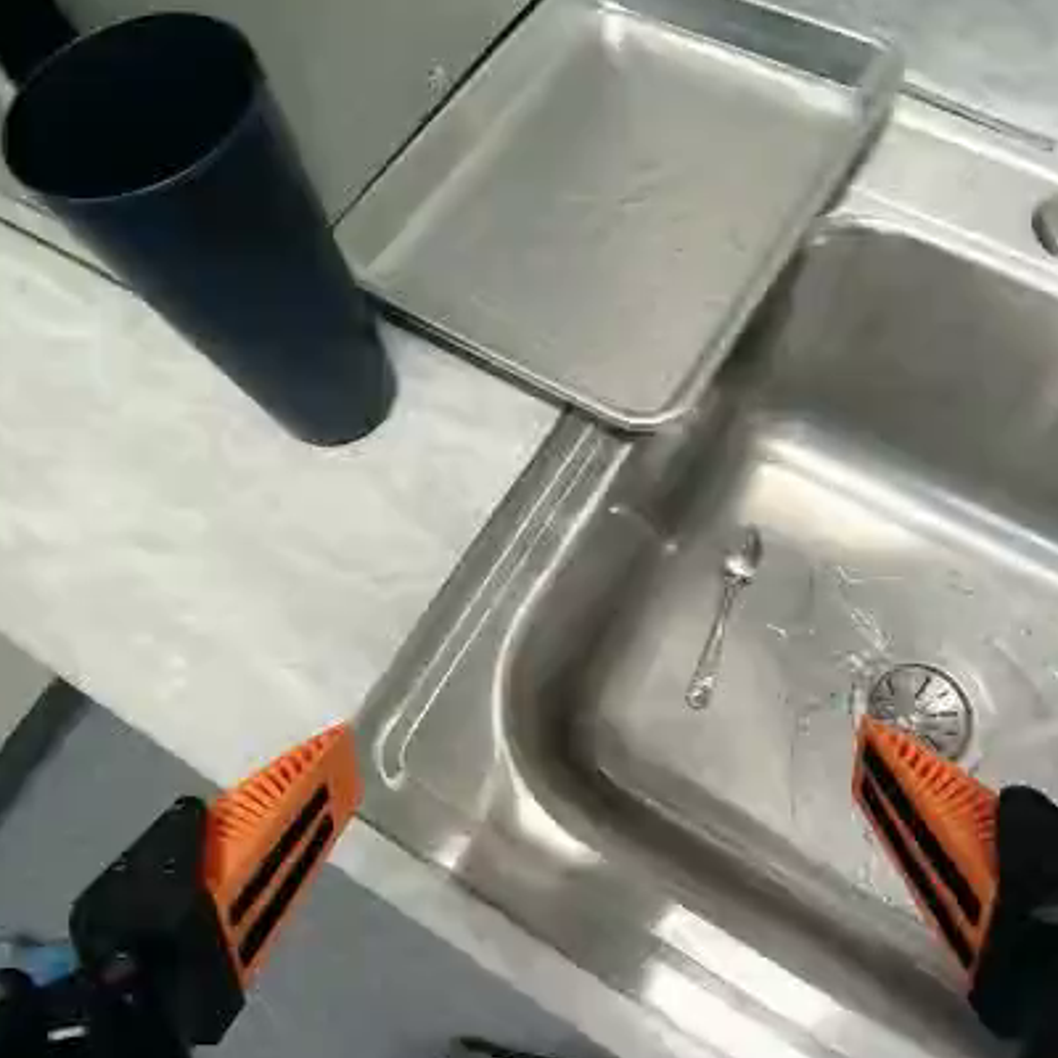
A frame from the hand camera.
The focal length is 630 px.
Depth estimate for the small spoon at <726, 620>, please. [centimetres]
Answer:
51.1 cm
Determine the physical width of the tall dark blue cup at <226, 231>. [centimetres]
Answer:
7.7 cm
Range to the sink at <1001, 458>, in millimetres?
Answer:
458 mm
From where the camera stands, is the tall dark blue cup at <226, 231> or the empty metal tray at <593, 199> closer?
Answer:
The tall dark blue cup
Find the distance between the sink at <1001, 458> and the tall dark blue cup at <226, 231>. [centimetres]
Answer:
49.1 cm
